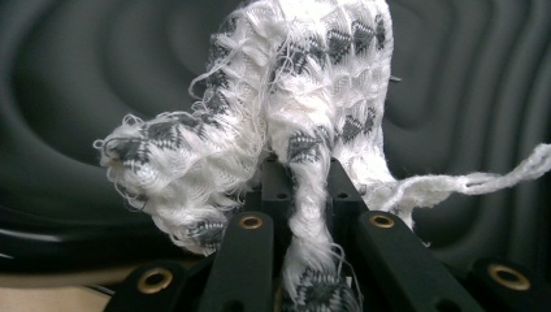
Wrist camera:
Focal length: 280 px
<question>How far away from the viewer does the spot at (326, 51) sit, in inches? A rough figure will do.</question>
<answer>The distance between the camera and the spot at (326, 51) comes out to 4 inches.</answer>
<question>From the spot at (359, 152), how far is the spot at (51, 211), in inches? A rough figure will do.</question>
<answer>The real-world distance between the spot at (359, 152) and the spot at (51, 211) is approximately 7 inches.</answer>
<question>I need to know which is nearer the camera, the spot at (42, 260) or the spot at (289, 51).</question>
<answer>Of the two, the spot at (42, 260) and the spot at (289, 51), the one nearest the camera is the spot at (289, 51).</answer>
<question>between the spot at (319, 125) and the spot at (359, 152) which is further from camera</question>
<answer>Looking at the spot at (319, 125) and the spot at (359, 152), the one further back is the spot at (359, 152).</answer>
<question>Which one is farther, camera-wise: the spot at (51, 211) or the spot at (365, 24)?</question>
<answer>Out of the spot at (51, 211) and the spot at (365, 24), the one further from the camera is the spot at (51, 211).</answer>
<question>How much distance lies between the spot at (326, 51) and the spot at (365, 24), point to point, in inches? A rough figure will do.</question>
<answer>The estimated distance from the spot at (365, 24) to the spot at (326, 51) is 1 inch.</answer>
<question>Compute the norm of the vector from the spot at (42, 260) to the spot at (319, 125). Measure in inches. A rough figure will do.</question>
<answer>The vector from the spot at (42, 260) to the spot at (319, 125) has a length of 7 inches.</answer>
